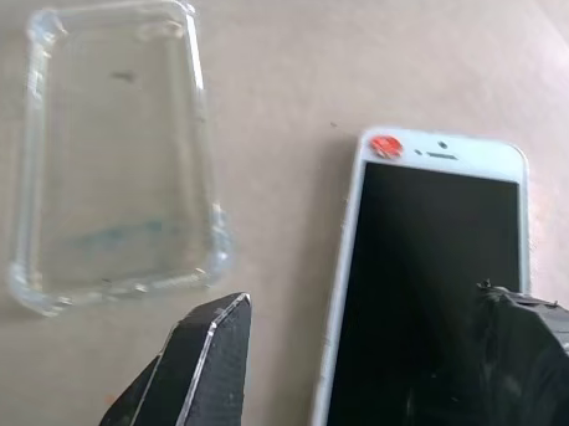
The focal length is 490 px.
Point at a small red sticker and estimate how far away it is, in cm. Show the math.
Pixel: (388, 147)
Opposite edges: (370, 147), (401, 147)
Apparent size = 401 − 370 = 31 px
True size ≈ 1.0 cm
Depth = focal length × true size ÷ apparent size = 490 × 1.0 ÷ 31 = 15.8 cm
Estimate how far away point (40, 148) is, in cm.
16.5
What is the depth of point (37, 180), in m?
0.159
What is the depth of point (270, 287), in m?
0.146
